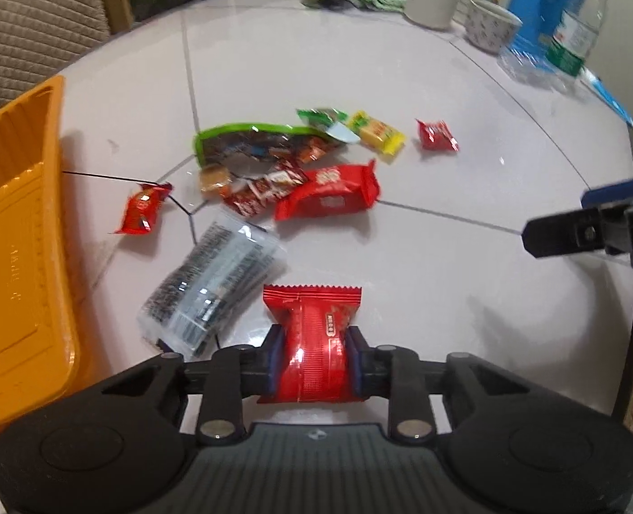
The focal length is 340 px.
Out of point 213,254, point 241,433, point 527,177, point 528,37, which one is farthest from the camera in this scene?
point 528,37

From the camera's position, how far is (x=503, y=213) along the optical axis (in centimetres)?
23.8

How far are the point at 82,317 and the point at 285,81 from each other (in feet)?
0.897

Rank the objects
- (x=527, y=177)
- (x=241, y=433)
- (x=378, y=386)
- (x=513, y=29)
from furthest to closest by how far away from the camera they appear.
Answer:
(x=513, y=29) → (x=527, y=177) → (x=378, y=386) → (x=241, y=433)

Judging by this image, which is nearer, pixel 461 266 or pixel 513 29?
pixel 461 266

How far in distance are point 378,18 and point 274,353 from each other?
0.508 metres

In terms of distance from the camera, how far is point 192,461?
0.051 metres

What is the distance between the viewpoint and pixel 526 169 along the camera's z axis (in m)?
0.268

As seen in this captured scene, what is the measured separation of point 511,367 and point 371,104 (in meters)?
0.250

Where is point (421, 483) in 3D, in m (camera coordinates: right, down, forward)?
(0.018, 0.038, 0.045)

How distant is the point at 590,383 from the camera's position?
172 millimetres

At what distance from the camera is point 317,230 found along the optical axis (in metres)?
0.217

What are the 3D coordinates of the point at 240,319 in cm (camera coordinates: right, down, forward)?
(-4.3, 3.5, 18.4)

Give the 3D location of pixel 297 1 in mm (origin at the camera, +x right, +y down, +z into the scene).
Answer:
(-31, -415, 430)

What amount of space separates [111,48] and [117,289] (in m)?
0.395

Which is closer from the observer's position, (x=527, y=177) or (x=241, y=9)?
(x=527, y=177)

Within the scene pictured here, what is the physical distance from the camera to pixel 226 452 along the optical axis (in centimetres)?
5.4

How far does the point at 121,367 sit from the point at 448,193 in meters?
0.254

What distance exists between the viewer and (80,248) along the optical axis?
0.196 metres

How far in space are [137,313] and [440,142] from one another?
0.253 metres

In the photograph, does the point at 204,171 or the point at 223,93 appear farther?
the point at 223,93

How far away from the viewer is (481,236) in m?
0.224

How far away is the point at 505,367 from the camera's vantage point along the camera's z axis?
0.587 feet
